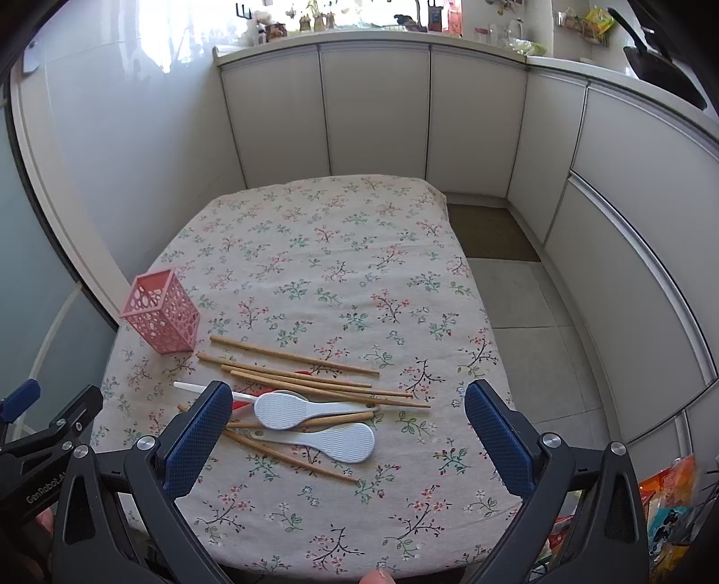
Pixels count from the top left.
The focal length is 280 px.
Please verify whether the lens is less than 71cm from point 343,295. yes
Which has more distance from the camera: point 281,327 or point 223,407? point 281,327
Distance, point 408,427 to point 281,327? 21.3cm
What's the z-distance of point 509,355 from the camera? 66.7cm
